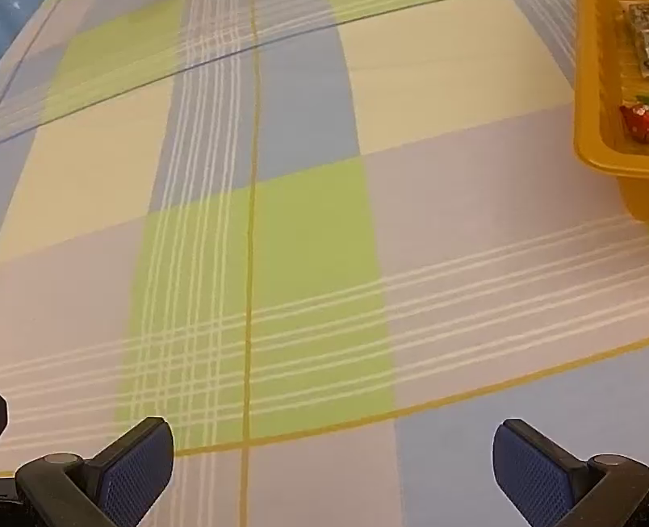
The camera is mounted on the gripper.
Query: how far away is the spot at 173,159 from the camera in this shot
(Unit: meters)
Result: about 0.430 m
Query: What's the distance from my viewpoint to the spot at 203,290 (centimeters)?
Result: about 34.4 cm
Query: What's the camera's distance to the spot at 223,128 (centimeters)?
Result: about 43.7 cm
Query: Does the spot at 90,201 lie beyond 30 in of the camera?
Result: no
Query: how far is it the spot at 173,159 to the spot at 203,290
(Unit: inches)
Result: about 5.2 in
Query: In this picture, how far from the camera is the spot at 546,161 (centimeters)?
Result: about 33.5 cm
